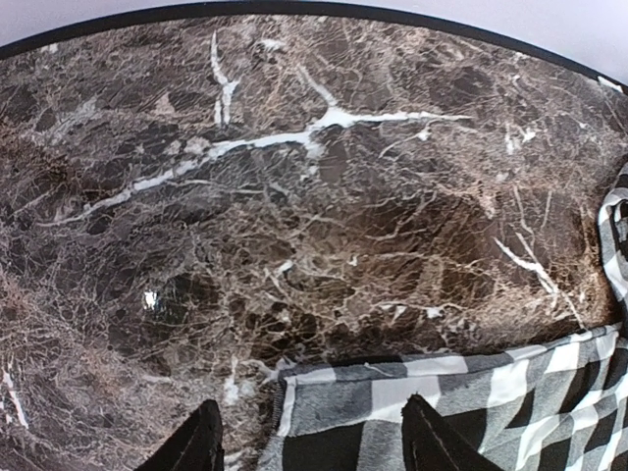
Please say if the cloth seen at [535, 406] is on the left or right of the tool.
Right

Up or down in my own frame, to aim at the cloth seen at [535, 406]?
Down

